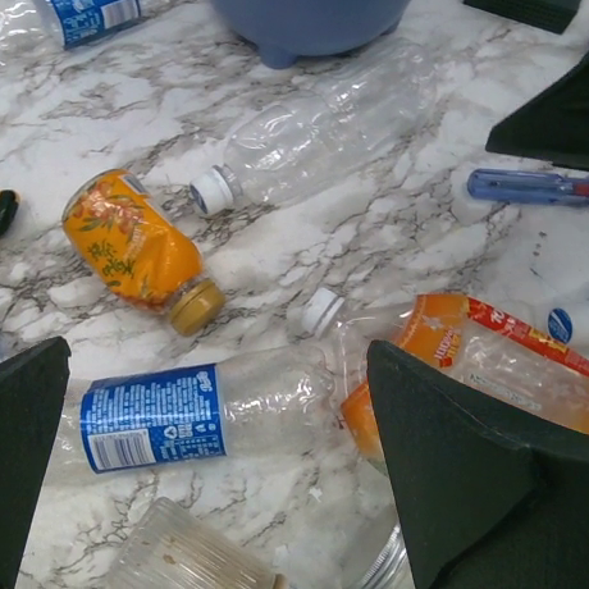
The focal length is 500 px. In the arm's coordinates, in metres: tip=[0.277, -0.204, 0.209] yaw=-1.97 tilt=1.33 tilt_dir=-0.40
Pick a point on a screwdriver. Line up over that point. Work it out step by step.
Screwdriver: pixel (489, 185)
Where the gripper would land: (221, 434)
Error right in the image ≈ 0.207 m
Error up in the image ≈ 0.197 m
Image right, in the arm's axes = (cos(yaw), sin(yaw)) = (cos(-1.97), sin(-1.97)) = (-0.389, -0.921)
Image up, in the arm's axes = (-sin(yaw), cos(yaw)) = (0.921, -0.389)
Move = error right × image right + error up × image up = 0.207 × (-0.389, -0.921) + 0.197 × (0.921, -0.389) = (0.101, -0.267) m
Target = tip + move = (0.277, -0.204) + (0.101, -0.267) = (0.378, -0.471) m
Length of the move = √(0.101² + (-0.267)²) = 0.285 m
Already lined up (within 0.02 m)? 0.285 ≥ 0.02, so no
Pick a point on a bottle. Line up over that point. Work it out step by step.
Bottle: pixel (307, 141)
Where the gripper would land: (221, 434)
Error right in the image ≈ 0.066 m
Error up in the image ≈ 0.237 m
Image right, in the arm's axes = (cos(yaw), sin(yaw)) = (cos(-1.97), sin(-1.97)) = (-0.389, -0.921)
Image up, in the arm's axes = (-sin(yaw), cos(yaw)) = (0.921, -0.389)
Move = error right × image right + error up × image up = 0.066 × (-0.389, -0.921) + 0.237 × (0.921, -0.389) = (0.193, -0.153) m
Target = tip + move = (0.277, -0.204) + (0.193, -0.153) = (0.470, -0.357) m
Length of the move = √(0.193² + (-0.153)²) = 0.246 m
Already lined up (within 0.02 m)? 0.246 ≥ 0.02, so no
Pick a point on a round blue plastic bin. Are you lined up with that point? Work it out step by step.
Round blue plastic bin: pixel (293, 16)
Where the gripper would land: (221, 434)
Error right in the image ≈ 0.053 m
Error up in the image ≈ 0.323 m
Image right, in the arm's axes = (cos(yaw), sin(yaw)) = (cos(-1.97), sin(-1.97)) = (-0.389, -0.921)
Image up, in the arm's axes = (-sin(yaw), cos(yaw)) = (0.921, -0.389)
Move = error right × image right + error up × image up = 0.053 × (-0.389, -0.921) + 0.323 × (0.921, -0.389) = (0.277, -0.174) m
Target = tip + move = (0.277, -0.204) + (0.277, -0.174) = (0.554, -0.378) m
Length of the move = √(0.277² + (-0.174)²) = 0.327 m
Lined up (within 0.02 m)? 0.327 ≥ 0.02, so no
